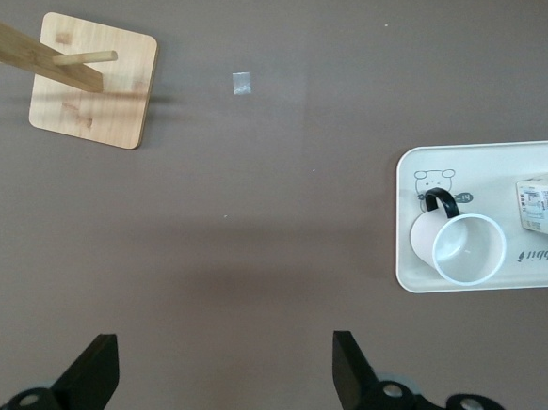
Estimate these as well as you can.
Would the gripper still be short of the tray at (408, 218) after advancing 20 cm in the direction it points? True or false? true
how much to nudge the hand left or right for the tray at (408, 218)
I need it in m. right 0.242
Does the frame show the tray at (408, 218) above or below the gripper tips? above
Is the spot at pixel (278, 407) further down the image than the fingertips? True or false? true
